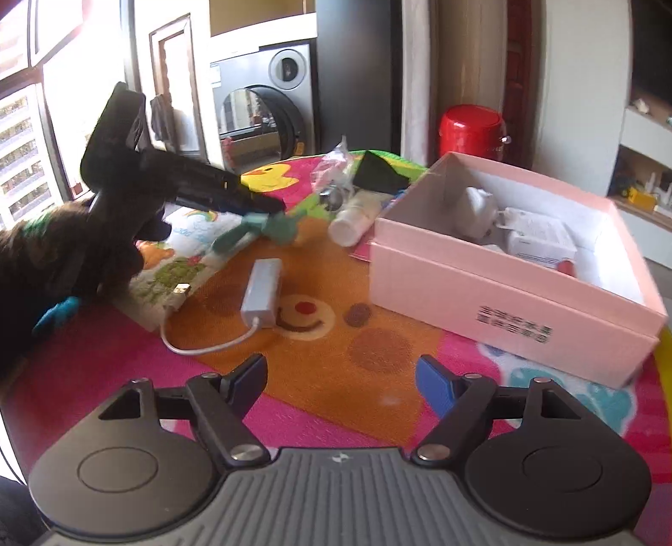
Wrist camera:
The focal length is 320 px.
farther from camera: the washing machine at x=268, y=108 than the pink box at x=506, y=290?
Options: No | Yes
Yes
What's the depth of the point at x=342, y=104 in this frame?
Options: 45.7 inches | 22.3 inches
45.7 inches
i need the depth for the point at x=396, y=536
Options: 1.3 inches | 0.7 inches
1.3 inches
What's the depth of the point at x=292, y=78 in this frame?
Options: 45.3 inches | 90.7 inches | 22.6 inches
45.3 inches
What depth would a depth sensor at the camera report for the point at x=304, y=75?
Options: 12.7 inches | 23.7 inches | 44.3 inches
44.3 inches
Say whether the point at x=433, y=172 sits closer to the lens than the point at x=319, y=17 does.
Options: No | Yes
Yes
